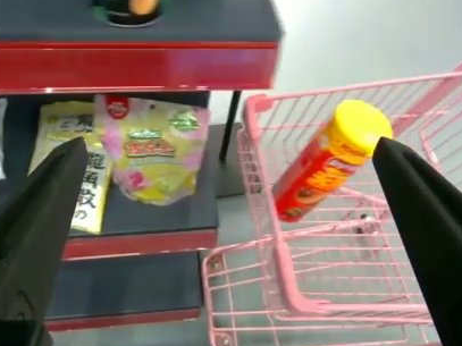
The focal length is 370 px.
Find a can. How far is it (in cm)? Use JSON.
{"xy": [338, 151], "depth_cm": 42.7}
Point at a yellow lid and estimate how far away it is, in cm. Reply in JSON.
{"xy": [361, 121], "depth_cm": 41.6}
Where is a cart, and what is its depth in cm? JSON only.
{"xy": [320, 276], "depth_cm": 115.0}
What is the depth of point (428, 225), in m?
0.09
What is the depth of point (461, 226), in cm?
8.9
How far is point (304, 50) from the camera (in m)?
1.81
